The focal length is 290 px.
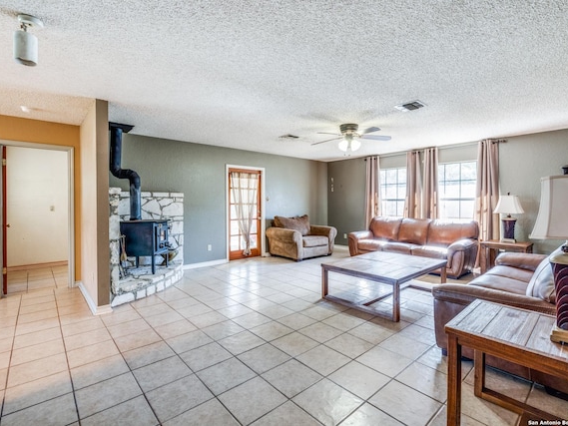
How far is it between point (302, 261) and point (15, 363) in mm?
4533

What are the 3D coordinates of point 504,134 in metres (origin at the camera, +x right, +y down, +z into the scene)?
(3.73, -1.33, 4.80)

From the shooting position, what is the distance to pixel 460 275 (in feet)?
15.4

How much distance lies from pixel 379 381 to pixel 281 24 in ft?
8.24

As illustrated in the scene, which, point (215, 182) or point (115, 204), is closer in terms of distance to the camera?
point (115, 204)

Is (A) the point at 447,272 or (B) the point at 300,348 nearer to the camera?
(B) the point at 300,348

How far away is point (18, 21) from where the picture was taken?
6.28 ft

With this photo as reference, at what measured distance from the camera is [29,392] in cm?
201

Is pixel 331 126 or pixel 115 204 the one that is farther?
pixel 331 126

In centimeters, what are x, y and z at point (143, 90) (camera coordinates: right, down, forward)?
(-146, -128, 309)

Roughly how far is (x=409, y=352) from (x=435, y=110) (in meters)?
2.85

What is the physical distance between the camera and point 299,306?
3.50 m

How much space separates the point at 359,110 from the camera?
363 cm

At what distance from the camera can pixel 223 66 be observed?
2.51 metres

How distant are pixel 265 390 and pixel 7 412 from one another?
1.55 meters

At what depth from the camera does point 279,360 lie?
233cm

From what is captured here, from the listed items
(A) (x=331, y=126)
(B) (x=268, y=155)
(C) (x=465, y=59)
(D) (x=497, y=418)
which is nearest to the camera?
(D) (x=497, y=418)

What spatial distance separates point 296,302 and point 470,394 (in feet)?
6.75

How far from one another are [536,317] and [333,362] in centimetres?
137

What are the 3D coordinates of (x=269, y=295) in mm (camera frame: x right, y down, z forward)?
(-197, 1113, 3932)

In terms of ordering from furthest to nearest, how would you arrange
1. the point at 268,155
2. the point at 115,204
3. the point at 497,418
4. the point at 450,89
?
the point at 268,155
the point at 115,204
the point at 450,89
the point at 497,418

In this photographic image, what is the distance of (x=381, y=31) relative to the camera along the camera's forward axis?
1944mm

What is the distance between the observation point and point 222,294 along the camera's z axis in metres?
4.01
